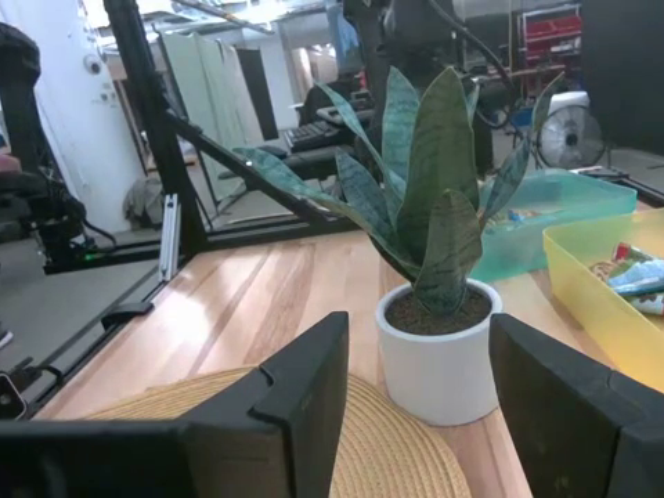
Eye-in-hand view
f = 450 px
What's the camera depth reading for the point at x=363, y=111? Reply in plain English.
Its depth is about 124.1 centimetres.
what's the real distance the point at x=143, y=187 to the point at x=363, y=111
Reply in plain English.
Looks like 415.4 centimetres.
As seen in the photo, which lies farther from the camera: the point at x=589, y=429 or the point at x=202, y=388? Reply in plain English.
It's the point at x=202, y=388.
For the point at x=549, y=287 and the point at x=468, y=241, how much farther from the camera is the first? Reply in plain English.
Depth difference is 19.4 centimetres.
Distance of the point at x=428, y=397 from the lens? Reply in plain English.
It's roughly 30.7 centimetres from the lens.
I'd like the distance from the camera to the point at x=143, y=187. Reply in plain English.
Depth: 486.1 centimetres.
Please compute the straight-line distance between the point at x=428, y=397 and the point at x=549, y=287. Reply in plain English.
My estimate is 23.6 centimetres.
